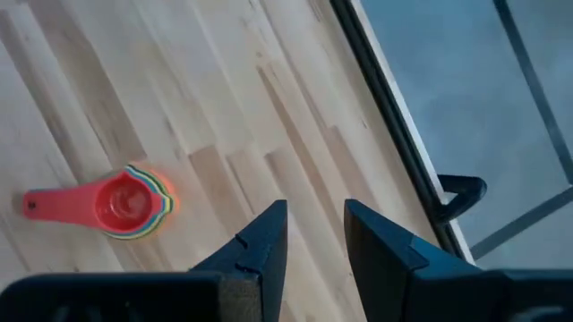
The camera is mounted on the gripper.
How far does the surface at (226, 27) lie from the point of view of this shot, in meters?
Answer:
0.394 m.
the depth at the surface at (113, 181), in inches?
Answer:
11.9 in.
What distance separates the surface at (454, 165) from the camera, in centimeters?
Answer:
143.3 cm.
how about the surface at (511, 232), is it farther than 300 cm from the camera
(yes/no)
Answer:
No.
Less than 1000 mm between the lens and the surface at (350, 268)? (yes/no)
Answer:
Yes.
